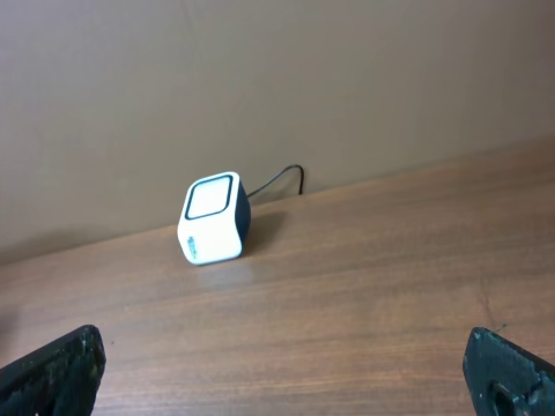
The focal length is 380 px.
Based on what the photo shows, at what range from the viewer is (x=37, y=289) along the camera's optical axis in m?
0.663

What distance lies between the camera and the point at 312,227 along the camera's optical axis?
53.3 centimetres

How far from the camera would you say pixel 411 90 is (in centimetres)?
54.6

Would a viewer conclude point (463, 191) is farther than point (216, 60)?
No

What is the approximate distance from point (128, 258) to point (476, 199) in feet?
1.799

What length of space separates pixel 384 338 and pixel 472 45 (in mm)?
419

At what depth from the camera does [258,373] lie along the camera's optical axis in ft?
1.092

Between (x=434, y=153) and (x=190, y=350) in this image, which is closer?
(x=190, y=350)

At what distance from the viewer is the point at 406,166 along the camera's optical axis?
0.602 m

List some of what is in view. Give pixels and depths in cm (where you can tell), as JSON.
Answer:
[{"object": "scanner", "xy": [216, 220], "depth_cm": 51.5}, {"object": "black cable", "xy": [302, 178]}]

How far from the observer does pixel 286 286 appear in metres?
0.432

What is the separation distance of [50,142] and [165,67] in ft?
0.918

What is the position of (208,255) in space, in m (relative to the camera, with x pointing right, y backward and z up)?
(-0.096, -0.531, -0.068)

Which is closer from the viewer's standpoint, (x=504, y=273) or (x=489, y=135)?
(x=504, y=273)

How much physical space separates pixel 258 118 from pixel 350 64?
0.540ft

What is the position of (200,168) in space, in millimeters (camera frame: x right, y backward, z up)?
(-135, -665, 70)

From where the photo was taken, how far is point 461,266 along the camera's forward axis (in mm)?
368

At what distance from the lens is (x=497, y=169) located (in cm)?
51.1
